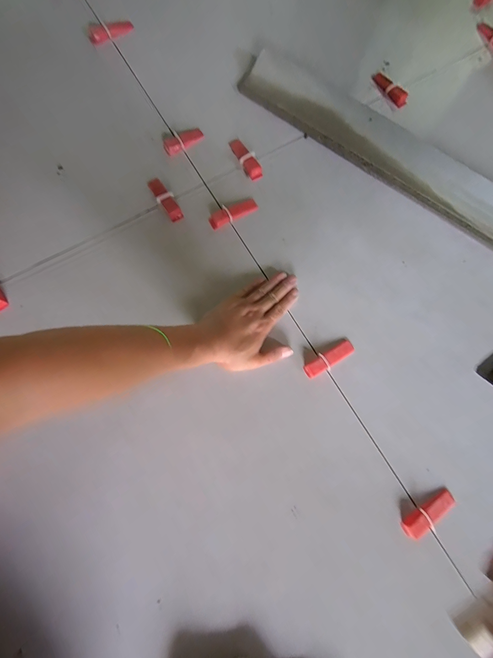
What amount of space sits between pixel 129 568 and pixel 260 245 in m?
0.515

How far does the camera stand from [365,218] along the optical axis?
20.91 inches

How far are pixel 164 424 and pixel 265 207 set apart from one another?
1.328ft

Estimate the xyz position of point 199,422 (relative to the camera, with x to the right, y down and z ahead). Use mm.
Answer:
(-72, 144, 472)

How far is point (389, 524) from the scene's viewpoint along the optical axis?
427mm

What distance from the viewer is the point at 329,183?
55.2 centimetres

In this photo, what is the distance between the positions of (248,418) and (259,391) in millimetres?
45

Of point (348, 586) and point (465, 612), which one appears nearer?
point (465, 612)

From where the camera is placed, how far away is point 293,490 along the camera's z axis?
437mm

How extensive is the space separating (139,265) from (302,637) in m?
0.584

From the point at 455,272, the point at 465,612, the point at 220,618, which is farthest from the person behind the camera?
the point at 455,272

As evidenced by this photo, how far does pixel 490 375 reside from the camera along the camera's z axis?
27.4 centimetres

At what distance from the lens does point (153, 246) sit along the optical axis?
527 mm

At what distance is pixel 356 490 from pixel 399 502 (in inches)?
2.50

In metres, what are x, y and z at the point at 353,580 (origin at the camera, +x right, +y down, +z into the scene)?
(0.145, 0.340, 0.415)

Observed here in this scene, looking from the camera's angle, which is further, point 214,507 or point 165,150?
point 165,150

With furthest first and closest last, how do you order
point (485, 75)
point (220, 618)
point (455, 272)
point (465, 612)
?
point (485, 75) → point (455, 272) → point (220, 618) → point (465, 612)

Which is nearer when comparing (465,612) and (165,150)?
(465,612)

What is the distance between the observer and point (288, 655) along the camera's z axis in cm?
38.4

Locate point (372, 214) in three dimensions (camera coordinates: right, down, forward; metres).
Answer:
(0.216, -0.197, 0.527)

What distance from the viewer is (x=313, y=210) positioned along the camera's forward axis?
550 millimetres

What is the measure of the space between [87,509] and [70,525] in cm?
2.6

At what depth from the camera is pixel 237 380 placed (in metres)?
0.482
